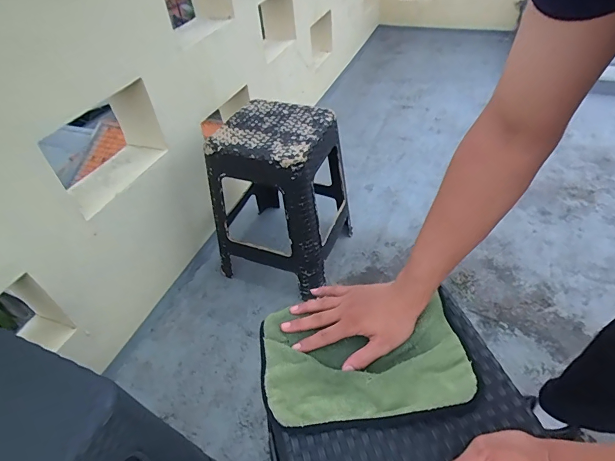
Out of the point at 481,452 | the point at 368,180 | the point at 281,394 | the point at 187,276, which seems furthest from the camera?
the point at 368,180

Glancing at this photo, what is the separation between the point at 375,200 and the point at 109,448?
119.6 centimetres

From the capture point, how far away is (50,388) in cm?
50.6

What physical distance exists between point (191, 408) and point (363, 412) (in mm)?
674

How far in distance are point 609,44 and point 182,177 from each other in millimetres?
971

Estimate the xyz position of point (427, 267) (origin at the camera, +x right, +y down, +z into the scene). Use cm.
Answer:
(14.2, 4.3, 46.3)

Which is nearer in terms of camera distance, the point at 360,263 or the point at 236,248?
the point at 236,248

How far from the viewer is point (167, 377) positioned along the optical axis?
102.1 centimetres

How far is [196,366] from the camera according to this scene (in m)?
1.038

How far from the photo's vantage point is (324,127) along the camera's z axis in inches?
39.97

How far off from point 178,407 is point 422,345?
721 millimetres

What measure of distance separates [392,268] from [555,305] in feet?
1.522

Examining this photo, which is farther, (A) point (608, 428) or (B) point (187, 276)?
(B) point (187, 276)

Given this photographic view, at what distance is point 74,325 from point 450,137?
5.288 ft

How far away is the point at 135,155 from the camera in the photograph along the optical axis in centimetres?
102.2

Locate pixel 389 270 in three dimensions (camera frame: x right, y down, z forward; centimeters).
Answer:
(26.0, 12.9, 124.7)

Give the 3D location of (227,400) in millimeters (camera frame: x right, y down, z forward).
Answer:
(-197, 423, 970)

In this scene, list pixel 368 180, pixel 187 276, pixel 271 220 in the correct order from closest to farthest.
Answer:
pixel 187 276
pixel 271 220
pixel 368 180

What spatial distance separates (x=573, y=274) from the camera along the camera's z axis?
46.33 inches

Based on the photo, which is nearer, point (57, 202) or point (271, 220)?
point (57, 202)

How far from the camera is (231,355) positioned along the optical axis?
3.461 feet

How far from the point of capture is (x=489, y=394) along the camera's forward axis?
0.461 meters

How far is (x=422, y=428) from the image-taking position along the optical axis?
434 millimetres
